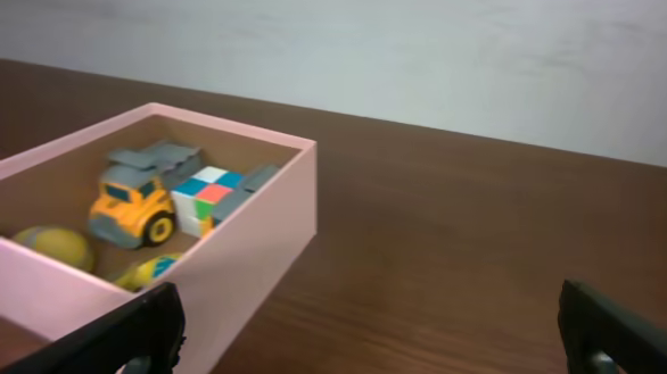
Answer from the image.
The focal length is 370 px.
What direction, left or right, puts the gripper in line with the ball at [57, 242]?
left

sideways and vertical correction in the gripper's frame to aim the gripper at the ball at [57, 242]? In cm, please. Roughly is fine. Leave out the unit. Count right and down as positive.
[-22, 9]

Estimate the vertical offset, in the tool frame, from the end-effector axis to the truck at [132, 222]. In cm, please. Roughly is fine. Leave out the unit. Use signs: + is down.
10

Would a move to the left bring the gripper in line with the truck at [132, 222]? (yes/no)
yes

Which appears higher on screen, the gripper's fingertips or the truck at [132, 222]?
the truck at [132, 222]

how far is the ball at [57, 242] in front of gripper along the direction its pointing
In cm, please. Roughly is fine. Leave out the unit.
15

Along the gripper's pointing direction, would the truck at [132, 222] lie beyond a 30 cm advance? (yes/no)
no

